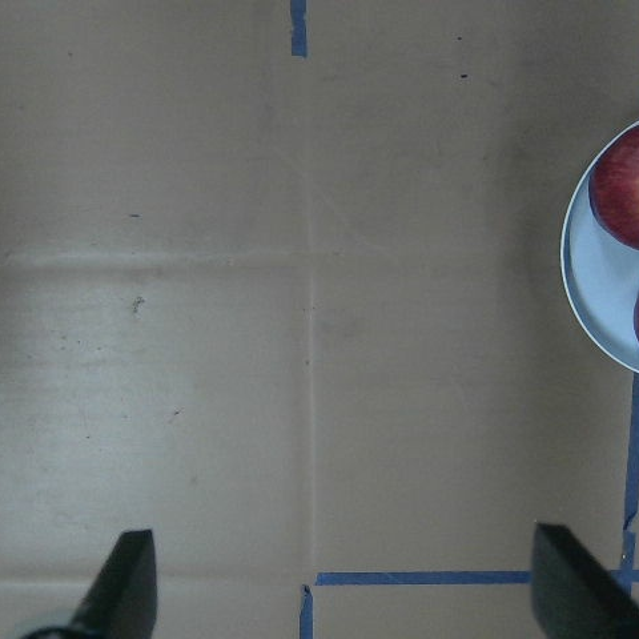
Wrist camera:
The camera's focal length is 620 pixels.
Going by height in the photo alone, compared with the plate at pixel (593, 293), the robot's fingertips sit lower.
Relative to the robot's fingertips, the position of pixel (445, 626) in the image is lower.
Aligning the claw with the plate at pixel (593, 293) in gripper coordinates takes 19.0 centimetres to the right and 4.9 centimetres up.
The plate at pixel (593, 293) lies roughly 33.3 centimetres from the fingertips.
